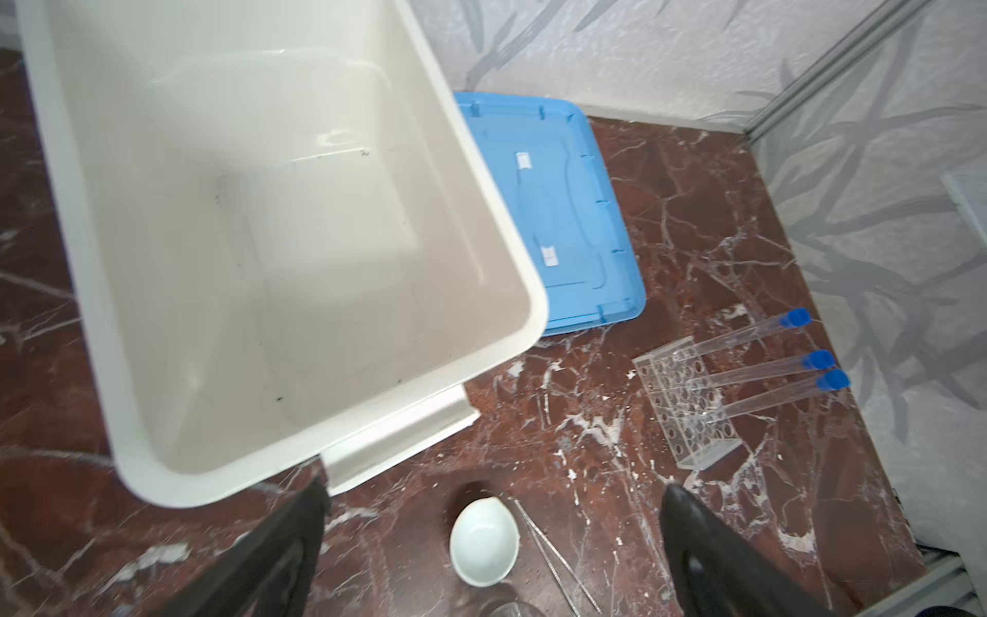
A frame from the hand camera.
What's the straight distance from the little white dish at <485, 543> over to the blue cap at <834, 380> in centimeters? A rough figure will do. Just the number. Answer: 35
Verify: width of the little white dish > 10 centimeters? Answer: nope
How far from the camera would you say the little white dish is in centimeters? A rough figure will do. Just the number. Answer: 33
